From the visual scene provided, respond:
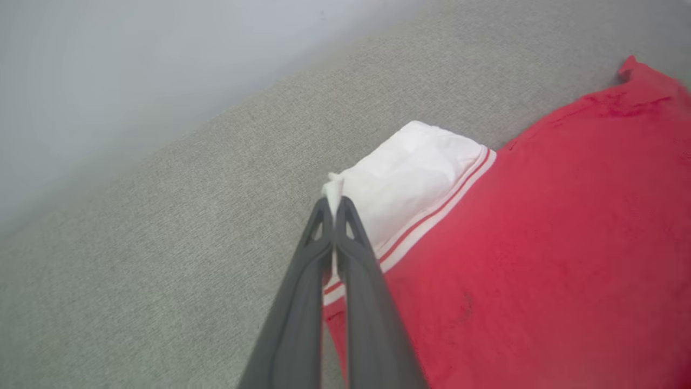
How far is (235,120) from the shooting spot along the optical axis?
0.274 metres

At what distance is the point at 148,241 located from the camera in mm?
218

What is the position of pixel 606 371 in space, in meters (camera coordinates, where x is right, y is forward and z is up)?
(0.186, 0.172, -0.132)

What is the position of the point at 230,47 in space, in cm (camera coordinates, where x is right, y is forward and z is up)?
(-15.5, 35.3, 18.8)

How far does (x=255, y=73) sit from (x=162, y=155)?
210 mm

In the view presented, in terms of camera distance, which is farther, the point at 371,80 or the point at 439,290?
the point at 371,80

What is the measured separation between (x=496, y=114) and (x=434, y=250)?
0.500ft

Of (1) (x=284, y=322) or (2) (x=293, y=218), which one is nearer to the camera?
(1) (x=284, y=322)

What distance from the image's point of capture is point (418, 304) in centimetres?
18.5

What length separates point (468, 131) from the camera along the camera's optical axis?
0.247 meters

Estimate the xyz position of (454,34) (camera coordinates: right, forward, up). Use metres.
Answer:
(0.131, 0.310, 0.181)

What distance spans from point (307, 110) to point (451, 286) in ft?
0.677

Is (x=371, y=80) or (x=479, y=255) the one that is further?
(x=371, y=80)

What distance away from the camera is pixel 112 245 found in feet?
0.718

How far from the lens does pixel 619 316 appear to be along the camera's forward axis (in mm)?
185

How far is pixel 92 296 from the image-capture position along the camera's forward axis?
0.656 ft

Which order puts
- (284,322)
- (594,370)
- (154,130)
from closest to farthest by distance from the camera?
(284,322), (594,370), (154,130)

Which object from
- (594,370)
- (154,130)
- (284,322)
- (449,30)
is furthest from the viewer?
(154,130)

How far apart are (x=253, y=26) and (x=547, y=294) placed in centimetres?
43.4

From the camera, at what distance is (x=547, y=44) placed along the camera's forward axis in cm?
29.6

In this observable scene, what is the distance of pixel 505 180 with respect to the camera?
0.221 metres

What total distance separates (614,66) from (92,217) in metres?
0.567

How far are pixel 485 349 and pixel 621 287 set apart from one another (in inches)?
4.87
